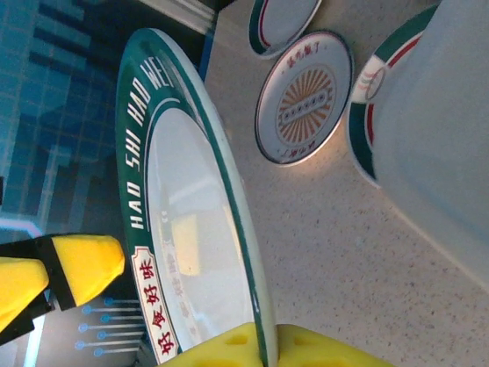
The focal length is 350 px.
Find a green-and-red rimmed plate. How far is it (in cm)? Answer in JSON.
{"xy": [368, 123], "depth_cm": 36.6}
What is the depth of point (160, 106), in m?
0.139
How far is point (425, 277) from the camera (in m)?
0.302
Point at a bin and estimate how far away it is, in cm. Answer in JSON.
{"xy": [478, 132], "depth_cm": 16.7}
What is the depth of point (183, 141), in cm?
14.1
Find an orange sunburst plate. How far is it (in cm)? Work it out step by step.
Position in the image: (304, 97)
Edge pixels: (276, 163), (331, 32)
Span in pixels = √((331 - 276)² + (163 - 32)²) = 142 px
Real span ≈ 17.6 cm
Depth = focal length × real span / span in pixels = 350 × 17.6 / 142 = 43.4 cm
